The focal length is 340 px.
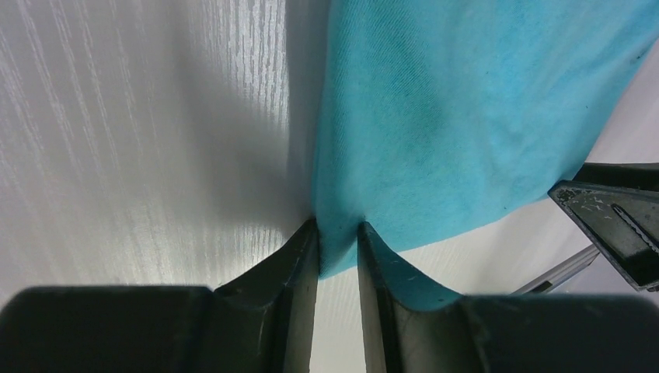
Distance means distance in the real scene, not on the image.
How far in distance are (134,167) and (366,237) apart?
7.7 cm

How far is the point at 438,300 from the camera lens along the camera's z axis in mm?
67

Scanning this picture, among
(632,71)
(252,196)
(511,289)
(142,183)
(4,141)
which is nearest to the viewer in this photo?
(4,141)

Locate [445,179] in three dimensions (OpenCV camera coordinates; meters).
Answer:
(0.055, -0.003, 0.167)

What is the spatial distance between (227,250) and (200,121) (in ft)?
0.183

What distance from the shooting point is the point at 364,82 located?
11.2 centimetres

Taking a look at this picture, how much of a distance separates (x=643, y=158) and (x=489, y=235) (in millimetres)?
279

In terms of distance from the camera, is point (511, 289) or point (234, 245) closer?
point (234, 245)

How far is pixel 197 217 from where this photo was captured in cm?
11.5

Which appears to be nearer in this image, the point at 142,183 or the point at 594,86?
the point at 142,183

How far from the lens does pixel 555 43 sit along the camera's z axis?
154 millimetres

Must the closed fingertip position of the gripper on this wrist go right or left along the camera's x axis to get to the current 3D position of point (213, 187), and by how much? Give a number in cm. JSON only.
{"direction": "left", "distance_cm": 4.0}

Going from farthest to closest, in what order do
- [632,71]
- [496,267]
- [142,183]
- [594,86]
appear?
[496,267] → [632,71] → [594,86] → [142,183]

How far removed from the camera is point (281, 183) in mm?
126

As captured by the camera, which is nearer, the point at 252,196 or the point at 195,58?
the point at 195,58

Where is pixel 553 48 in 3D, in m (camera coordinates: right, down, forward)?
(0.103, -0.065, 0.156)

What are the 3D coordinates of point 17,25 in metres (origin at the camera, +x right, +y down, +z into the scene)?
(-0.063, -0.032, 0.066)

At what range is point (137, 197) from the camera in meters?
0.099

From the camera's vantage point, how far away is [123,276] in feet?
0.369

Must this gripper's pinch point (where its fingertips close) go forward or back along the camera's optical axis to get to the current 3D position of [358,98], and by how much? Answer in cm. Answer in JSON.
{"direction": "back", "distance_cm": 3.5}

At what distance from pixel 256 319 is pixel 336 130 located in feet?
0.264

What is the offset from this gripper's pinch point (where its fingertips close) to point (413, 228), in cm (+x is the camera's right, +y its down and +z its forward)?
(4.2, 0.3, 3.0)

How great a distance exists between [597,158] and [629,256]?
0.119 meters

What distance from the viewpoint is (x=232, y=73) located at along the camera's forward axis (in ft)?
0.307

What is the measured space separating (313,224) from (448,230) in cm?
10.2

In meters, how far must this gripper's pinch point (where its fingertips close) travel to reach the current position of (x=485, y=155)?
0.090

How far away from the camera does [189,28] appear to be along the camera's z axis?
82 millimetres
